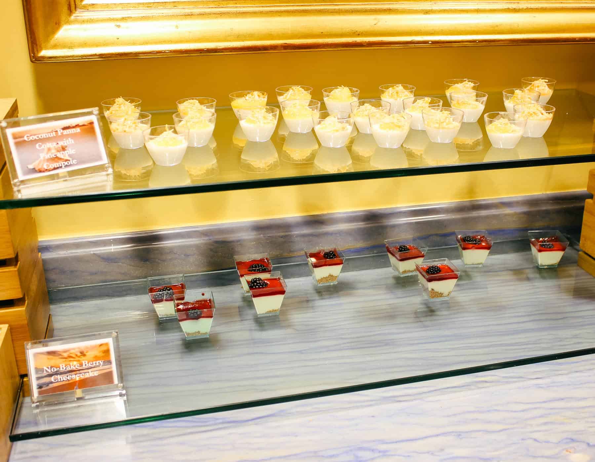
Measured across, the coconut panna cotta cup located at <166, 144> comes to 0.2 feet.
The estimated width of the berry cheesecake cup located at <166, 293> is 0.2 feet.
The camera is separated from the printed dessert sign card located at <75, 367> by 3.8 feet.
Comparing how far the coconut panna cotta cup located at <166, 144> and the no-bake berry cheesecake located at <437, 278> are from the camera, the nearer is the coconut panna cotta cup.
